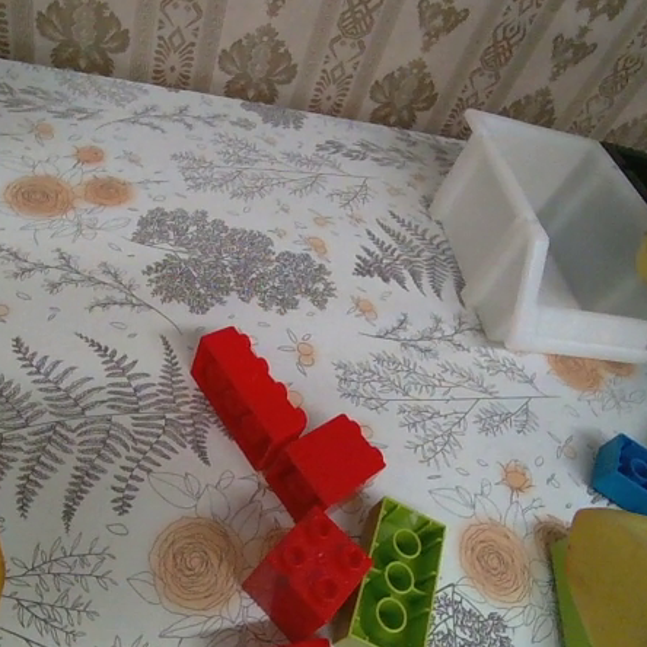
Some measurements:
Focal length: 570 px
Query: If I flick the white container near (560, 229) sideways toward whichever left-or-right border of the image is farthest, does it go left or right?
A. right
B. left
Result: B. left
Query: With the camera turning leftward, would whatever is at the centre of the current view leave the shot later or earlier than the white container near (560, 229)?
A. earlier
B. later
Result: B. later
